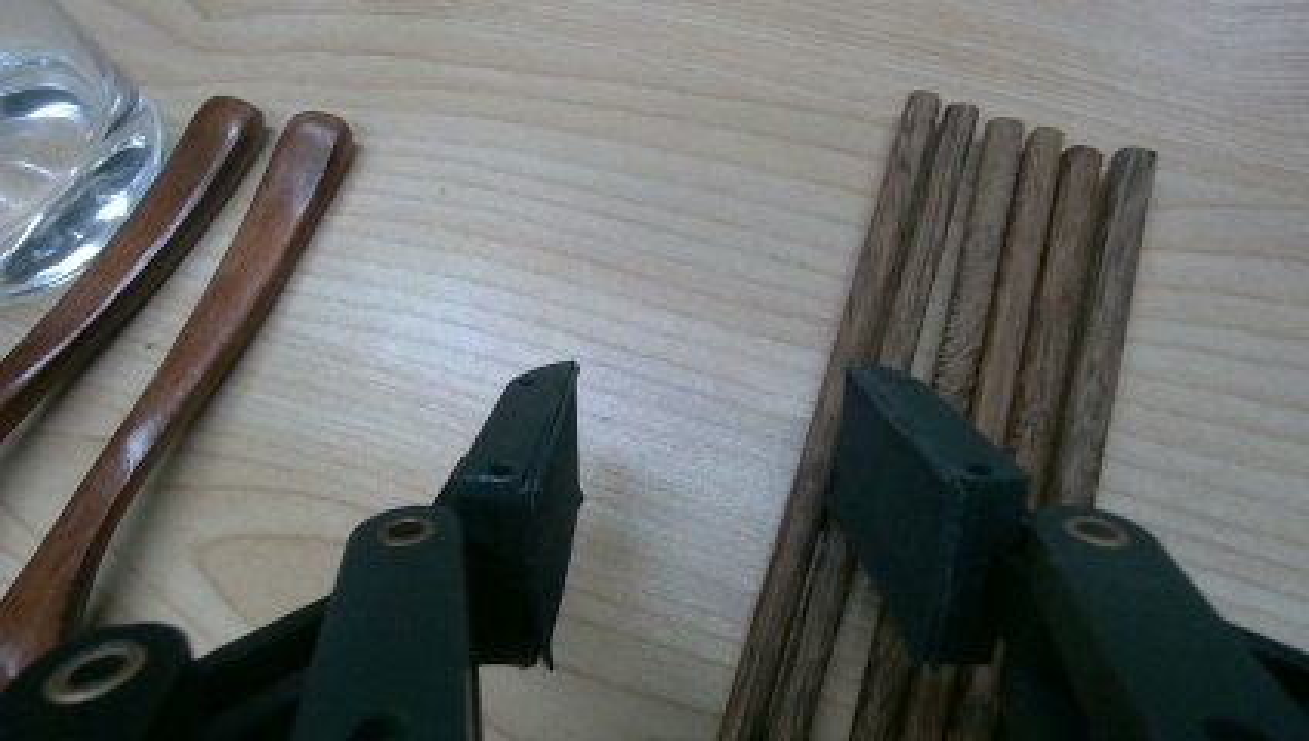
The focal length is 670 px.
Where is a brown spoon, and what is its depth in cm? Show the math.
Pixel: (214, 149)
Edge pixels: (102, 253), (151, 291)
Span in the image = sqrt((151 - 102)**2 + (291 - 253)**2) = 62 px
Physical span ~ 1.3 cm
Distance = focal length * physical span / span in the image = 670 * 1.3 / 62 = 14.0 cm
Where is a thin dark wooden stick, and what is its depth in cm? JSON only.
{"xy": [859, 331], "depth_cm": 12.0}
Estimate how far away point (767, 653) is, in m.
0.104
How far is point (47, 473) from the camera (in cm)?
13.1
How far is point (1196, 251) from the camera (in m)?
0.125
